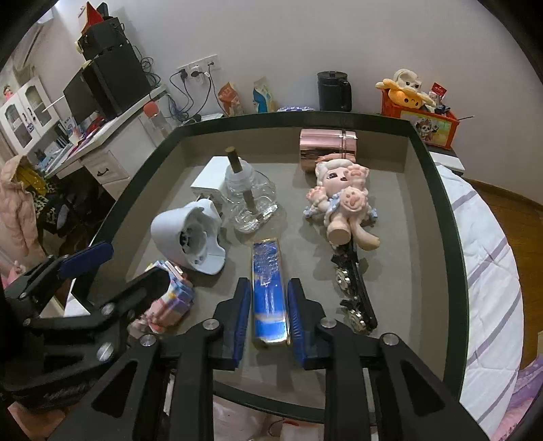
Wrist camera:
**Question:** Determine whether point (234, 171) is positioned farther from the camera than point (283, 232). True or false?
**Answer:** false

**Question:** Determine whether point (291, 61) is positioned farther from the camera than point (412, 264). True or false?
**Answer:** true

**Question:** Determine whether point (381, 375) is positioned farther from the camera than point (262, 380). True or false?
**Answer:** false

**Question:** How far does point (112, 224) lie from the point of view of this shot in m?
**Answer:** 0.166 metres

